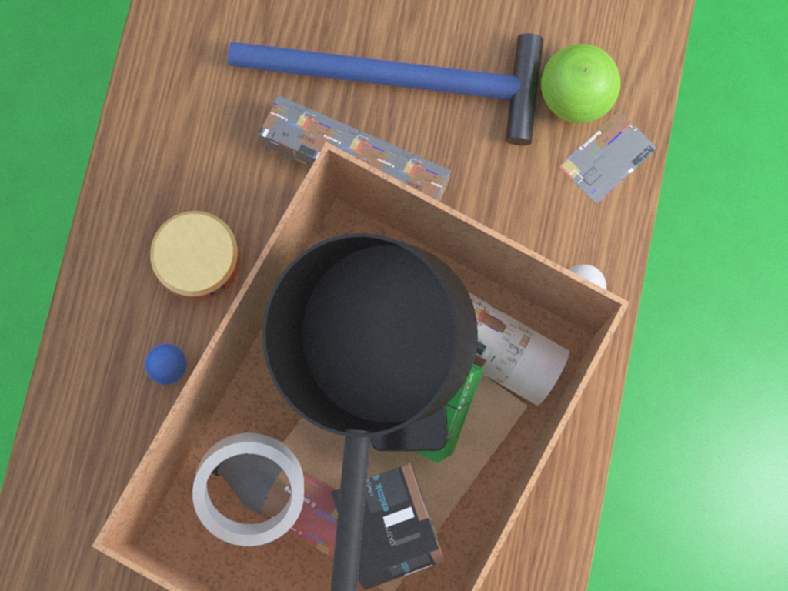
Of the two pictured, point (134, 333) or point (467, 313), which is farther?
point (134, 333)

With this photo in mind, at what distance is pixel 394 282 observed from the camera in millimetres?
1220

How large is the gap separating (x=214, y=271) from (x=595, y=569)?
3.506 ft

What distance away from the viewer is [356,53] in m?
1.397

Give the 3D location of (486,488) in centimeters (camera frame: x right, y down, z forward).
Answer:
(8.9, 18.5, 131.1)

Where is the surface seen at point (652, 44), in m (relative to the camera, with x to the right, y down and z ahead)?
(0.265, -0.258, 1.398)

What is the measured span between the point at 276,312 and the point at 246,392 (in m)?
0.181

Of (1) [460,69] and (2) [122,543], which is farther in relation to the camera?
(1) [460,69]

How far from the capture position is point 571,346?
4.386ft

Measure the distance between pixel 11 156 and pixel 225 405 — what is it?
1119mm

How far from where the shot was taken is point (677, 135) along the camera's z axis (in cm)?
228.4

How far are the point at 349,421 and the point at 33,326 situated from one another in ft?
3.845

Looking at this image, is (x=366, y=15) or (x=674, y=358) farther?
(x=674, y=358)

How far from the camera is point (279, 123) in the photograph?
134.4 cm

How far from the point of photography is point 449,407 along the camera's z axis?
1.228m

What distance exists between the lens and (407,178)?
133.3cm

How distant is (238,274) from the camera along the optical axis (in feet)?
4.444

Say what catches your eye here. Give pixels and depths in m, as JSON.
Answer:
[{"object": "can", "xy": [195, 255], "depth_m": 1.322}, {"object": "ball", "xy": [165, 364], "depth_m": 1.298}]
